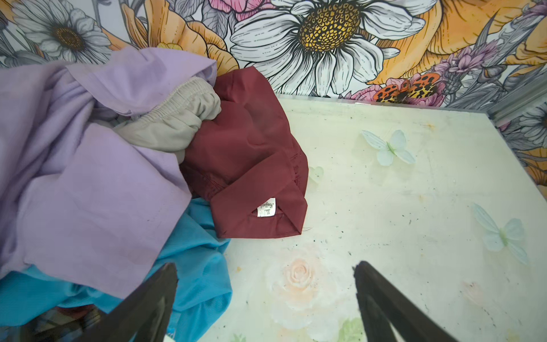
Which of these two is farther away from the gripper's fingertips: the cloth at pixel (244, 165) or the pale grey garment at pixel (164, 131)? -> pale grey garment
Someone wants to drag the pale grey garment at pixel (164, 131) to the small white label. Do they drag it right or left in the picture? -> right
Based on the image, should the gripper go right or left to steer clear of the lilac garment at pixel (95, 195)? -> right
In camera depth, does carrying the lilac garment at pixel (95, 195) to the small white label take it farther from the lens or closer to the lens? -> farther
